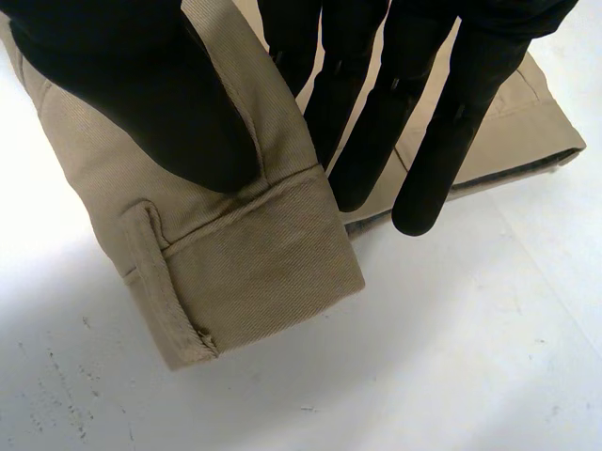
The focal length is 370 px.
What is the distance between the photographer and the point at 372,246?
190 mm

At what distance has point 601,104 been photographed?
1.057 feet

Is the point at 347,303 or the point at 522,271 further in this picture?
the point at 522,271

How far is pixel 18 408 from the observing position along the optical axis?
0.123 m

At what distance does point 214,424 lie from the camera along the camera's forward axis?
0.458 ft

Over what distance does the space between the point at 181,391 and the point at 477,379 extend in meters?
0.141

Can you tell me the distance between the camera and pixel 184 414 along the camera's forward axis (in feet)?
0.451

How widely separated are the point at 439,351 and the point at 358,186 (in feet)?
0.334

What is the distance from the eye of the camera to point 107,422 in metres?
0.129

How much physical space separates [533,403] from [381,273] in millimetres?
104

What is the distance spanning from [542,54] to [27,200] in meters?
0.391

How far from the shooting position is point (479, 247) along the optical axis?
21.3 cm

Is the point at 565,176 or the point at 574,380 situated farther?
the point at 565,176

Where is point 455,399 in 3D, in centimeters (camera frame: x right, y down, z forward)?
(7.5, 8.5, 17.5)

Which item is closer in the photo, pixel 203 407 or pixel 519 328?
pixel 203 407

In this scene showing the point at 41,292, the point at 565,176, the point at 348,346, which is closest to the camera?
the point at 41,292

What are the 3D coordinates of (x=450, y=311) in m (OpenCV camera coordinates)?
(0.079, 0.046, 0.191)

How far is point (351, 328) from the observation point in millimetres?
171

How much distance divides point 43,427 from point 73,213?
77 millimetres

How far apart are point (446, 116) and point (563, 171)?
0.686 feet

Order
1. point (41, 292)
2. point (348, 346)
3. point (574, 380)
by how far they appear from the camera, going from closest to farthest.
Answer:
point (41, 292) < point (348, 346) < point (574, 380)

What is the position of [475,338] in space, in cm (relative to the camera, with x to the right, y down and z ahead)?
(9.2, 6.0, 19.0)

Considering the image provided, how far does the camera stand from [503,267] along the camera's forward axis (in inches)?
8.41
